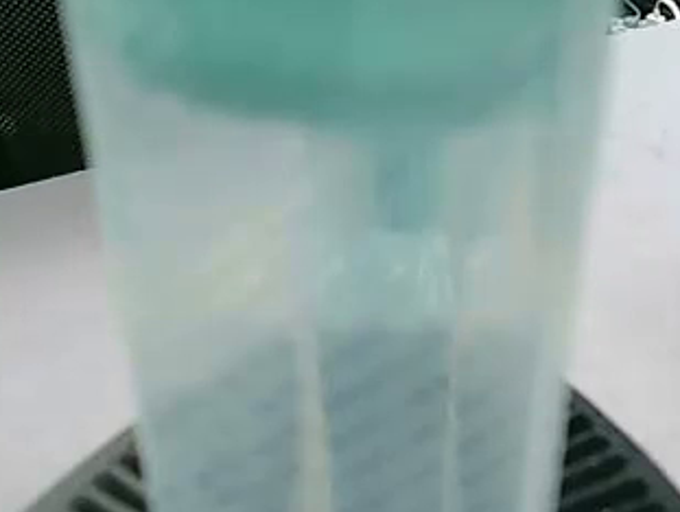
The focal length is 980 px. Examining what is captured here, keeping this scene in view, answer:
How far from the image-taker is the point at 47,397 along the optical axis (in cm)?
35.0

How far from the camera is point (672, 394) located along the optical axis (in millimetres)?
288

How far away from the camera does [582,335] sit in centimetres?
31.5

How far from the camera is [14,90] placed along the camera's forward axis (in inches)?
25.84

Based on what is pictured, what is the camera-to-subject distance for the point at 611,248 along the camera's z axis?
0.346m

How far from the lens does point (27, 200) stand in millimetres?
471
